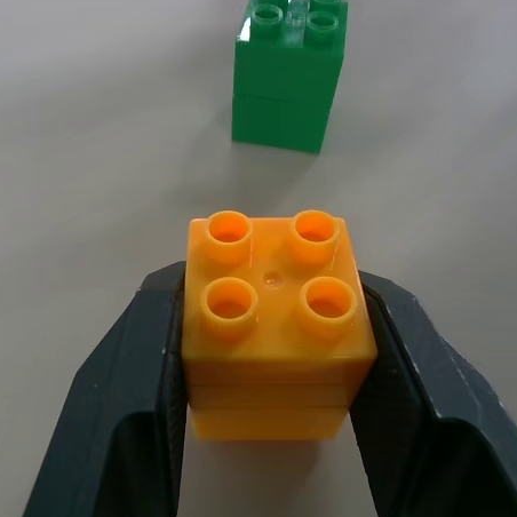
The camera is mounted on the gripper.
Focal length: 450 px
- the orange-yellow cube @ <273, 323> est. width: 3.1 centimeters
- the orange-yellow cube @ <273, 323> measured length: 4.5 centimeters
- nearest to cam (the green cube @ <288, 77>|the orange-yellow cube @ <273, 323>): the orange-yellow cube
